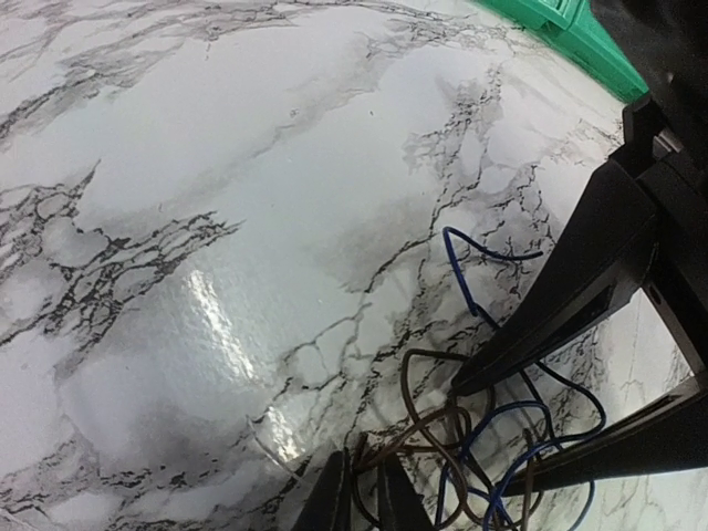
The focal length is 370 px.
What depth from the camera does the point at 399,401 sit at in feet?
0.361

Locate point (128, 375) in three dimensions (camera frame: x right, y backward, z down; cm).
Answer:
(-6.4, -8.7, 2.8)

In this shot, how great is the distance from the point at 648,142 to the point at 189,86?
0.531 ft

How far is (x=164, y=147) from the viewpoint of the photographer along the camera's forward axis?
11.4 centimetres

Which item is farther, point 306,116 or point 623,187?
point 306,116

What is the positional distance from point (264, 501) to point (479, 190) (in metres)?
0.142

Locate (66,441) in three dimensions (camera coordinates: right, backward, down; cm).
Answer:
(-8.2, -7.4, 4.7)

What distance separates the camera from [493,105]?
0.603 feet

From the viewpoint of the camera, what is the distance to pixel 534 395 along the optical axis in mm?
126

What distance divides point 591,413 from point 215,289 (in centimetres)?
15.5

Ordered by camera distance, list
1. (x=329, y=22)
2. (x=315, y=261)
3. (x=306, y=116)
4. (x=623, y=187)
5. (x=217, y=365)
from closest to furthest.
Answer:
(x=623, y=187)
(x=217, y=365)
(x=315, y=261)
(x=306, y=116)
(x=329, y=22)

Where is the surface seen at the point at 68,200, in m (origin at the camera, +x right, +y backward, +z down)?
(-0.098, -0.097, -0.024)

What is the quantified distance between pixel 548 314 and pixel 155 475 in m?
0.112

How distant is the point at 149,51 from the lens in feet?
0.418

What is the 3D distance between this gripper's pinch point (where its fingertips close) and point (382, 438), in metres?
0.013

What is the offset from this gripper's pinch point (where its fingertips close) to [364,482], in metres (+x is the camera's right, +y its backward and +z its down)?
(0.000, -0.005, 0.008)

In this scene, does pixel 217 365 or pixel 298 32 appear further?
pixel 298 32

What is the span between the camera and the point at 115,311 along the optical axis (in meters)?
0.092

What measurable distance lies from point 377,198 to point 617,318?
0.136m

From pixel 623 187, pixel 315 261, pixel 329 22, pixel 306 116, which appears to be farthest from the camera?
pixel 329 22

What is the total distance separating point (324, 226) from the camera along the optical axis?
12.3cm

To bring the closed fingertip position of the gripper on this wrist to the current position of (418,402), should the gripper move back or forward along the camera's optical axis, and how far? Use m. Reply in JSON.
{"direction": "forward", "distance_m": 0.019}

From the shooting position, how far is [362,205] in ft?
0.430

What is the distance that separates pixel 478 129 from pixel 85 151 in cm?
17.2

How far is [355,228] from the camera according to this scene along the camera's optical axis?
0.127 metres

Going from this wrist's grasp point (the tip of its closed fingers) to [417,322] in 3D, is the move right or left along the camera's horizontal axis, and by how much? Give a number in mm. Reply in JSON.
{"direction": "right", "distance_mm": 18}
